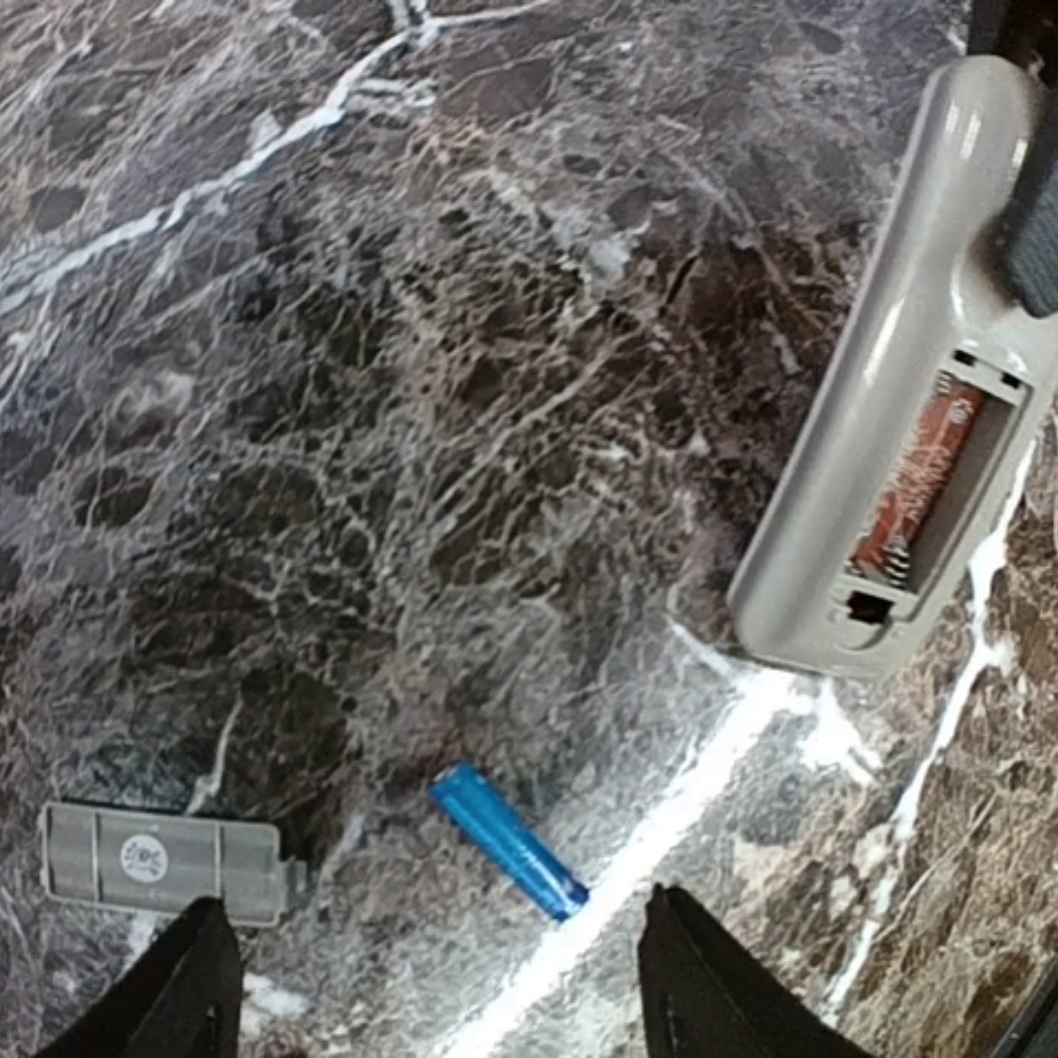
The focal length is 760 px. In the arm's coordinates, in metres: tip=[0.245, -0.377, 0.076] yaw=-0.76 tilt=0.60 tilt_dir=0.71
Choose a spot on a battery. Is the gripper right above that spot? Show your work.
Battery: pixel (466, 794)
Going straight down, the gripper lands at: (422, 834)
Gap right in the picture ≈ 0.009 m
Gap up in the picture ≈ 0.010 m
Picture right, in the arm's axes = (cos(yaw), sin(yaw)) = (cos(-0.76), sin(-0.76)) = (0.725, -0.689)
Picture up, in the arm's axes = (-sin(yaw), cos(yaw)) = (0.689, 0.725)
Move = gap right · picture right + gap up · picture up = 0.009 · (0.725, -0.689) + 0.010 · (0.689, 0.725) = (0.013, 0.001) m
Target = tip + move = (0.245, -0.377) + (0.013, 0.001) = (0.258, -0.376) m
Length of the move = √(0.013² + 0.001²) = 0.013 m
Lined up (within 0.02 m)? 0.013 < 0.02, so yes
